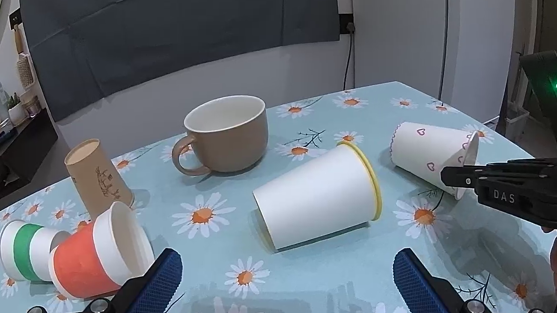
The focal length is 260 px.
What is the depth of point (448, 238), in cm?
20.9
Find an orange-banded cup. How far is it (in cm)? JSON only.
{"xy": [94, 261], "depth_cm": 15.4}
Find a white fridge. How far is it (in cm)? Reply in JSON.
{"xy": [428, 14], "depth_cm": 59.8}
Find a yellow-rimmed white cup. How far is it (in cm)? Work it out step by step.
Pixel: (317, 192)
Edges: (260, 213), (376, 176)
Size in the image = √((376 − 260)² + (213 − 176)²) = 122 px
Physical size ≈ 9.3 cm
Distance = focal length × physical size ÷ size in the image = 260 × 9.3 ÷ 122 = 19.8 cm
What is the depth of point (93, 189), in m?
0.236
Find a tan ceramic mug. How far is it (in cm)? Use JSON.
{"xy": [226, 134], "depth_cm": 26.6}
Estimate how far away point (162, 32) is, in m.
0.698
